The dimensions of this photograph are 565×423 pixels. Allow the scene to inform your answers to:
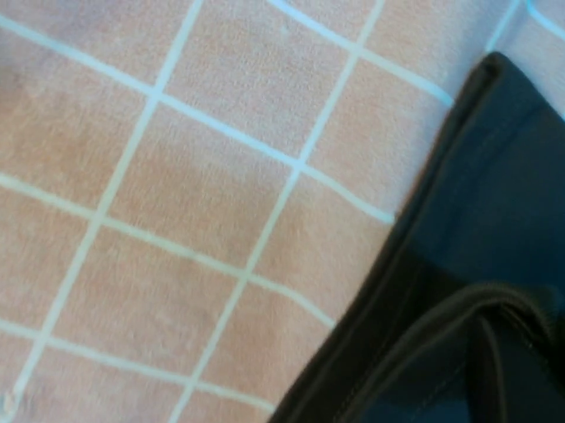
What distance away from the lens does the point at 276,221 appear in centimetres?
16.5

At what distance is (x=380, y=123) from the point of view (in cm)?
16.5

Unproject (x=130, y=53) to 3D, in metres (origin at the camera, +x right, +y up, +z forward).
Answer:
(-0.041, 0.042, 0.147)

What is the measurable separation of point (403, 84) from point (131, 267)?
9.9cm

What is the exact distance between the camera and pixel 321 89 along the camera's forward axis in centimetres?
15.9

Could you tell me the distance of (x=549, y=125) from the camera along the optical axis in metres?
0.170

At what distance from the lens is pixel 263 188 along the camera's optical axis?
16.2cm

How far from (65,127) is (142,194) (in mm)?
27

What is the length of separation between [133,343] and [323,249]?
6.5 cm

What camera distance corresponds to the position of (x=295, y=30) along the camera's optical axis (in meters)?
0.153

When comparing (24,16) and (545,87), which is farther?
(545,87)

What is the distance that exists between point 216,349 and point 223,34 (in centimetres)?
9.6

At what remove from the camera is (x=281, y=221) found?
0.543 feet

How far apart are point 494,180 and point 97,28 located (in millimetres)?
125

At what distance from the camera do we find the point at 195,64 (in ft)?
0.494

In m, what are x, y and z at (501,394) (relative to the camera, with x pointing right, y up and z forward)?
(0.036, -0.030, 0.085)

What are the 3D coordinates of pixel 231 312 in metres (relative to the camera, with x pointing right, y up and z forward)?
(-0.016, -0.032, 0.169)

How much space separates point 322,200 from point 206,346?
2.33 inches

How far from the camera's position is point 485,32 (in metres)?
0.164

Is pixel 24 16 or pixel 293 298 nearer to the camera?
pixel 24 16
